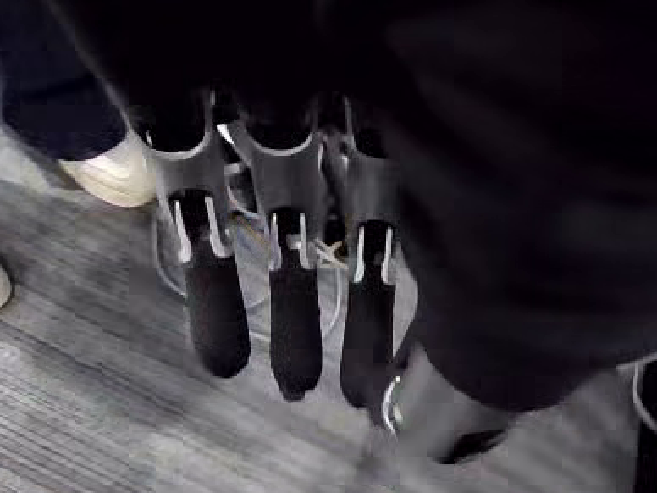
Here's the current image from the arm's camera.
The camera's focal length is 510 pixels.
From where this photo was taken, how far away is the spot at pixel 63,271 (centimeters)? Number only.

60.5

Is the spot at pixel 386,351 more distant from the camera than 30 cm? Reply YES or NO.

NO

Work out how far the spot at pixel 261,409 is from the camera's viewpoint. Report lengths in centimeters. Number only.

60.1

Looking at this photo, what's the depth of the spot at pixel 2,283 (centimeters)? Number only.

56.5

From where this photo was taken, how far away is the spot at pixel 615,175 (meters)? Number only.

0.054

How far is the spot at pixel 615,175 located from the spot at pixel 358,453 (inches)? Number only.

24.4

